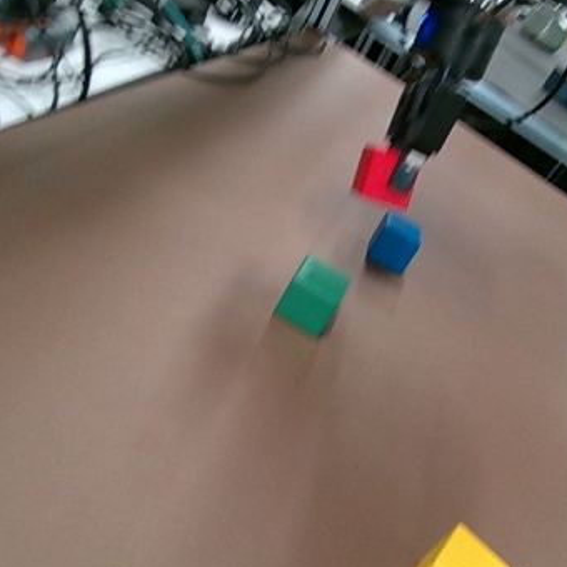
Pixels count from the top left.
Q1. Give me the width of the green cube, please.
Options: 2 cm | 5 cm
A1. 5 cm

